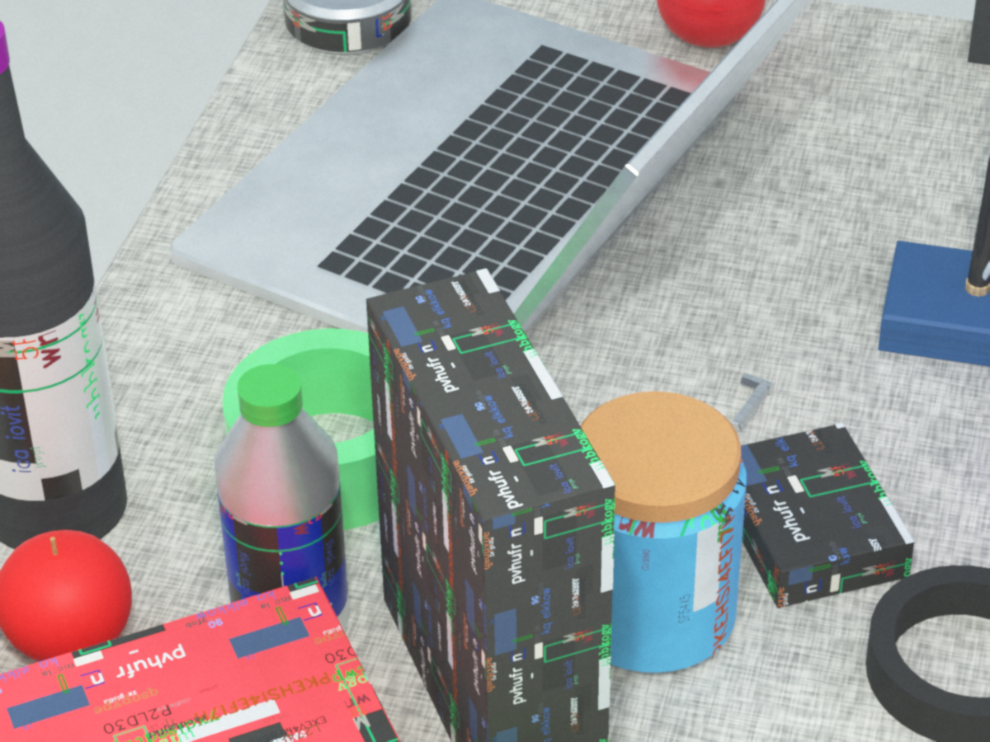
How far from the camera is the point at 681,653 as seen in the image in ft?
4.061

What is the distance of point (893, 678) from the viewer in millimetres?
1215

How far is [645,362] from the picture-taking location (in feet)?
4.681

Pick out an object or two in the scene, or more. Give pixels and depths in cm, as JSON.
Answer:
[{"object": "jar", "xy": [671, 527], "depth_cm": 118.3}, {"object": "hex key", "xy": [753, 400], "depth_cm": 139.2}]

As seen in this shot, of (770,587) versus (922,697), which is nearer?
(922,697)

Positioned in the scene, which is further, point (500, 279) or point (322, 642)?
point (500, 279)

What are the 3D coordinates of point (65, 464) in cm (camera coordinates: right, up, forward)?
(-21.8, -4.8, 128.0)

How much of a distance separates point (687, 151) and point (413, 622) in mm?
454

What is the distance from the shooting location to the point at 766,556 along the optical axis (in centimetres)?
128.2

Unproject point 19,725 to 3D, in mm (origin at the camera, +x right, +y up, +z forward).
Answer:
(-218, -163, 1155)

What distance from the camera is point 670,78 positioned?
5.296ft

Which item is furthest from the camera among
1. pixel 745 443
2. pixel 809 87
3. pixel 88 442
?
pixel 809 87

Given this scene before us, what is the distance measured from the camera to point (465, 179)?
1535 mm

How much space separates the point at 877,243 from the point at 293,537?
46.7 centimetres

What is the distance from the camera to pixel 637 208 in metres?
1.528

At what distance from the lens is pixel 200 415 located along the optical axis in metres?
1.398

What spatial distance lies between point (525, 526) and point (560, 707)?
12.3 centimetres

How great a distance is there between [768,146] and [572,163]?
0.129 m
